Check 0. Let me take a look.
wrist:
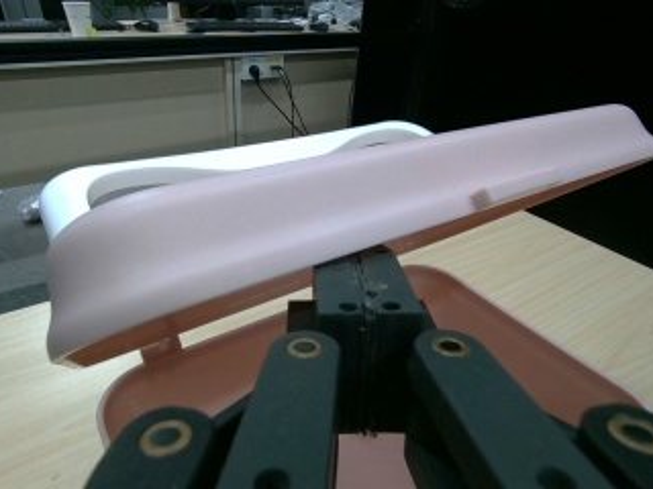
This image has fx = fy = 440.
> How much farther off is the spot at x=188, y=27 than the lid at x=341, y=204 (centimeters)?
136.9 cm
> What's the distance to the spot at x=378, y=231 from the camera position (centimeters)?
10.4 cm
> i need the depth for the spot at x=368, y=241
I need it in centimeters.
10.2 cm
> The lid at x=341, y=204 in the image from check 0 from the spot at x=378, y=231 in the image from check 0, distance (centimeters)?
1.1 cm
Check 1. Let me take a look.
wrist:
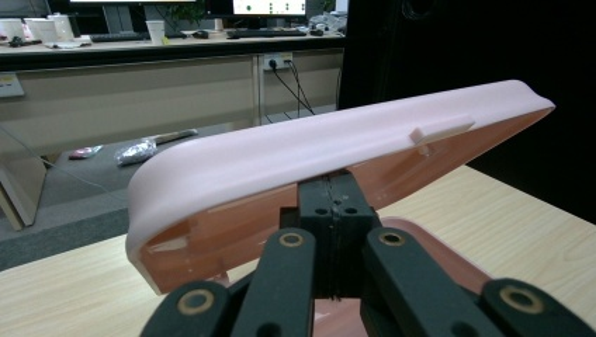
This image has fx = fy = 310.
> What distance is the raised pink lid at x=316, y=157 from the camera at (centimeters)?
9.8 cm
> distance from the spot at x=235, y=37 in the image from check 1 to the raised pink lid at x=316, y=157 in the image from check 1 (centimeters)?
155.2 cm
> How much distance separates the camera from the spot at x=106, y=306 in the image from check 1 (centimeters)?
33.9 cm
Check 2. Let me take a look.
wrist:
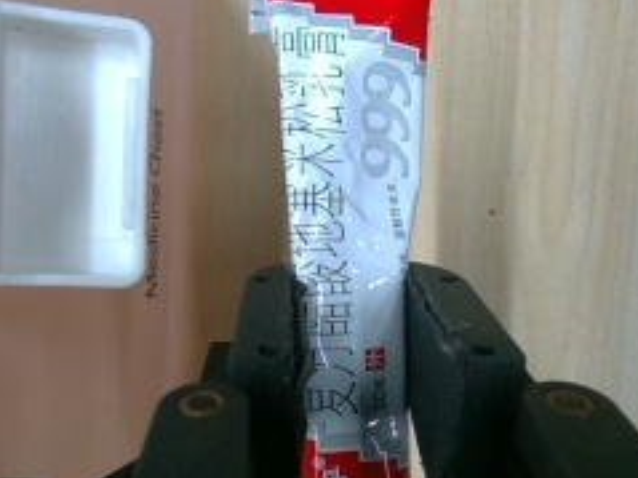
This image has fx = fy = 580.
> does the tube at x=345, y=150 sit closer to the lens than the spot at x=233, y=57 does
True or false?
true
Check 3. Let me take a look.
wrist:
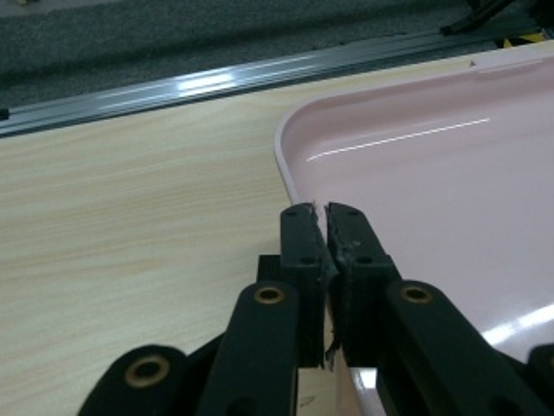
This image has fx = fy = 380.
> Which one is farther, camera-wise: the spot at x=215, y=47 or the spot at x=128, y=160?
the spot at x=215, y=47
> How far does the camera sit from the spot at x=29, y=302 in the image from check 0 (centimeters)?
136.3 cm
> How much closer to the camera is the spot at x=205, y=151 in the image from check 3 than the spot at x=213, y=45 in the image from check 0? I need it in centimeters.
75.2 cm
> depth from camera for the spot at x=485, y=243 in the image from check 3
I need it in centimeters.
18.2 cm
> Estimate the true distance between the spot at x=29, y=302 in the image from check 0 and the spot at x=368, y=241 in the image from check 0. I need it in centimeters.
158.9 cm
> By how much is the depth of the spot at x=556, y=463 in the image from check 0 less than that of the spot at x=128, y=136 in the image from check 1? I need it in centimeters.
137.8 cm
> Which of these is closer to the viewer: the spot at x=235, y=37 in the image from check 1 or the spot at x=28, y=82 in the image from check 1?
the spot at x=28, y=82 in the image from check 1
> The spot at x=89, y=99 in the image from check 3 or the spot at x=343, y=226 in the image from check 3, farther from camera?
the spot at x=89, y=99 in the image from check 3
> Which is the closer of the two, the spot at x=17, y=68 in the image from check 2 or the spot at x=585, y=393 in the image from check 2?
the spot at x=585, y=393 in the image from check 2
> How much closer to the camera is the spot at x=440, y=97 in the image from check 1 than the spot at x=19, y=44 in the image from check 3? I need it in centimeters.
102.5 cm
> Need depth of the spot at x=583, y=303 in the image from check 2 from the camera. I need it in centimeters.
18.1 cm
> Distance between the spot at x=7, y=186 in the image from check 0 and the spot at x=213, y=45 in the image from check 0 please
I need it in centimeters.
84.3 cm
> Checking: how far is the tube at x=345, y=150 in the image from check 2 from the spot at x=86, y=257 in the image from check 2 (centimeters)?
4.8 cm
